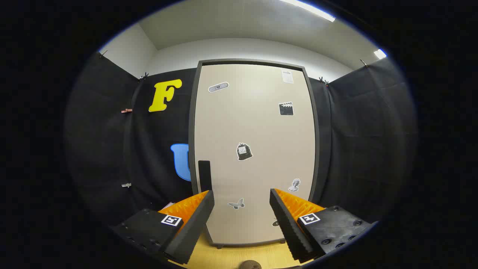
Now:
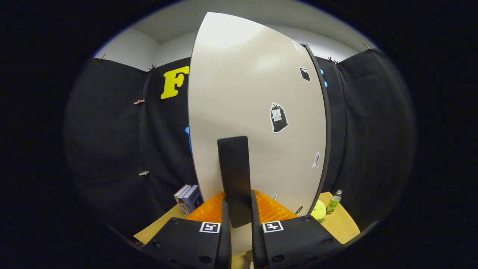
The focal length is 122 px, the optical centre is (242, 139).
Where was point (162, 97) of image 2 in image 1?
[150, 109]
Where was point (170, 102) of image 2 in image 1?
[157, 116]
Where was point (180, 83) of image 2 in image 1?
[170, 97]
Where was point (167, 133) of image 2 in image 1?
[152, 148]
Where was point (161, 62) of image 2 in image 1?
[154, 71]
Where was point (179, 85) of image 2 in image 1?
[168, 99]
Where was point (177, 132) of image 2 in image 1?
[161, 148]
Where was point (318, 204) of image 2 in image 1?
hidden
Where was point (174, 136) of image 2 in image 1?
[158, 152]
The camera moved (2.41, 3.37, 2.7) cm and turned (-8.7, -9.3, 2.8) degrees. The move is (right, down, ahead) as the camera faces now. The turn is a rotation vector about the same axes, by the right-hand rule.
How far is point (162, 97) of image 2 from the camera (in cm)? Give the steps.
In image 1: (150, 109)
Lens distortion: too large to triangulate
Estimated depth ≈ 73.2 cm
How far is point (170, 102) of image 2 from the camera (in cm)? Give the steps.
In image 1: (157, 116)
Lens distortion: too large to triangulate
Estimated depth ≈ 73.4 cm
